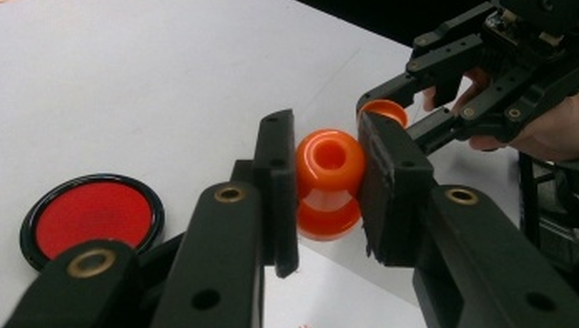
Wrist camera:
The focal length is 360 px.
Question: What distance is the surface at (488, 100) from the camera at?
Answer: It's about 18.6 centimeters away.

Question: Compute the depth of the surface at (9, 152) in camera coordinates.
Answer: 22.8 centimeters or so.

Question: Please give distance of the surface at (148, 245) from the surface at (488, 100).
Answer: Around 19.4 centimeters.

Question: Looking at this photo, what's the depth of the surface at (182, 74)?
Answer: That's 32.8 centimeters.

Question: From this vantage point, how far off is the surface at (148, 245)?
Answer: Somewhere near 19.0 centimeters.

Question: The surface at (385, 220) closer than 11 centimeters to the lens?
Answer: Yes

